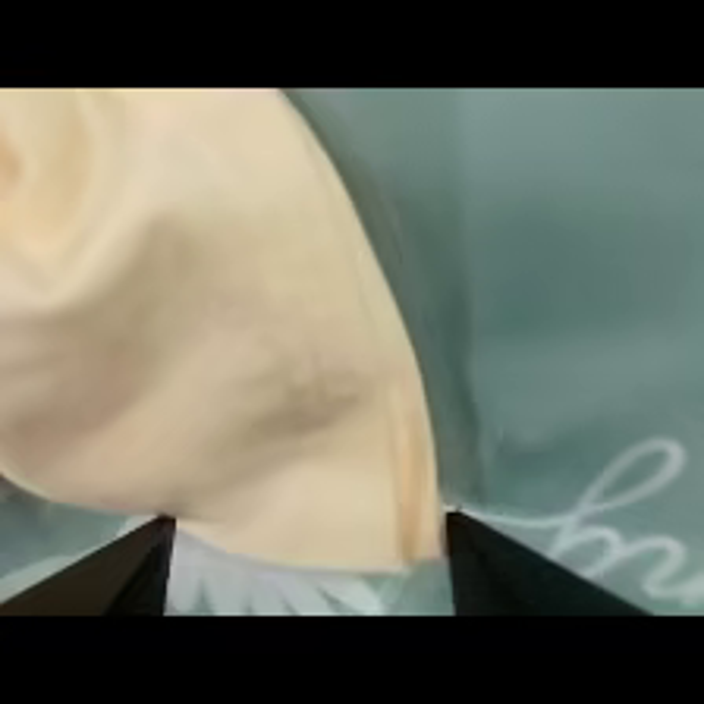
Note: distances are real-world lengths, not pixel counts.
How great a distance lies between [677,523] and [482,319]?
0.058 meters

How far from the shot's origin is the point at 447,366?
162 mm

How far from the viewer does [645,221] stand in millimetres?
129

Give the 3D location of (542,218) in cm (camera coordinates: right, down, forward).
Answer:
(4.5, -3.3, 13.8)

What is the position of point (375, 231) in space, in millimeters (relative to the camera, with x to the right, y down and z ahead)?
(15, -35, 155)

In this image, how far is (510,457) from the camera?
0.537 feet

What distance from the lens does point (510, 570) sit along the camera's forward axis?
155mm

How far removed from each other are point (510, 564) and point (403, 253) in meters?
0.072

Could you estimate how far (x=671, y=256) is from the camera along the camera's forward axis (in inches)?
5.12

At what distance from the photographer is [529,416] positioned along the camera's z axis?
6.18 inches

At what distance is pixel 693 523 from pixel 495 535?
0.044 m

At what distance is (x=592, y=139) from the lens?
0.421 ft

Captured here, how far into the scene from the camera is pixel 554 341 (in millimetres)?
147

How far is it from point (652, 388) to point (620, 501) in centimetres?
2.8

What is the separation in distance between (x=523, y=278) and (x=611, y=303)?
0.017m

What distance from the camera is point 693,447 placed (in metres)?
0.142

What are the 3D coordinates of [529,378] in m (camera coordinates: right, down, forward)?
(0.048, -0.003, 0.153)

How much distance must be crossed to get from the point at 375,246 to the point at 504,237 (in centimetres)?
2.8
